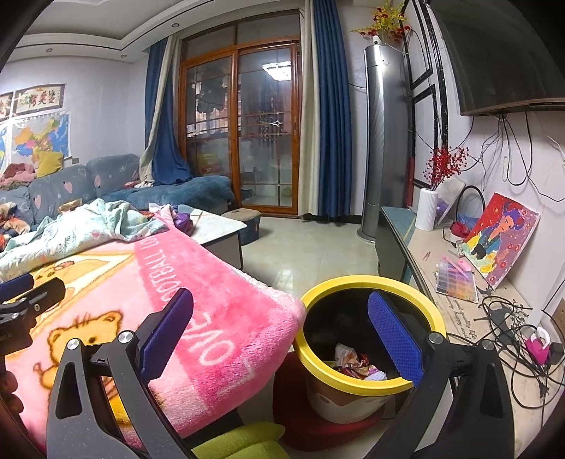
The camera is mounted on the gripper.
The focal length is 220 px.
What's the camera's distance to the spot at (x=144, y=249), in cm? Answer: The depth is 47cm.
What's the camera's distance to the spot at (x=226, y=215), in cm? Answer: The depth is 177cm.
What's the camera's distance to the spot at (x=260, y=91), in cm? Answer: The depth is 221cm.
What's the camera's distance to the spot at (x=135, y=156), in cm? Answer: The depth is 258cm.
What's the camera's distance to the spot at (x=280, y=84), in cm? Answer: The depth is 212cm.
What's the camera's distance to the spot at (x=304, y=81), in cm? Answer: The depth is 174cm.
